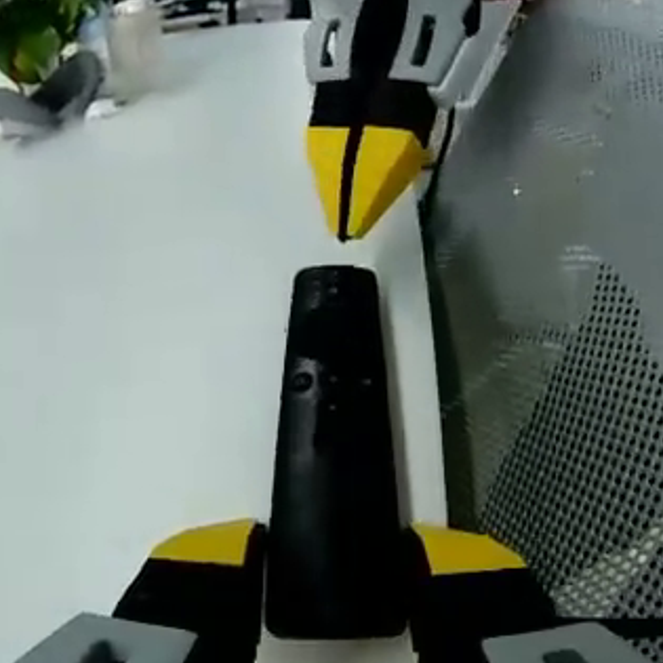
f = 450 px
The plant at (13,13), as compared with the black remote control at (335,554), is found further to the left in the image.
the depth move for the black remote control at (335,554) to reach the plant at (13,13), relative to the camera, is farther
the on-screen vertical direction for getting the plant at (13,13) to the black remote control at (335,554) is down
